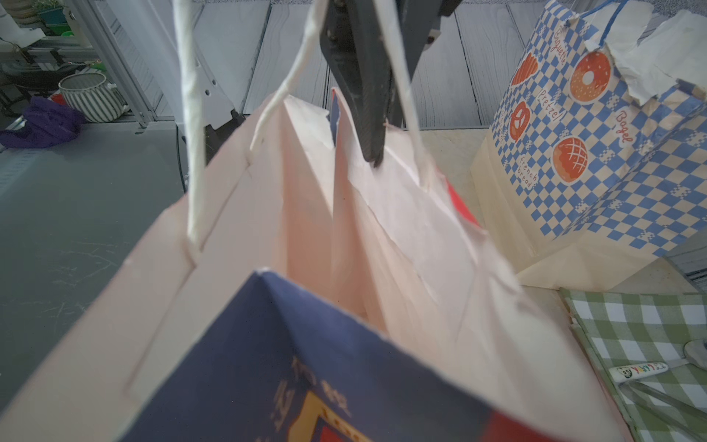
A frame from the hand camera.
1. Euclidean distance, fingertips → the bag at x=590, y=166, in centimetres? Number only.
31.1
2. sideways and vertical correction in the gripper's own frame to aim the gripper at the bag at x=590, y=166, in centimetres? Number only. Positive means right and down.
24.2, -3.4
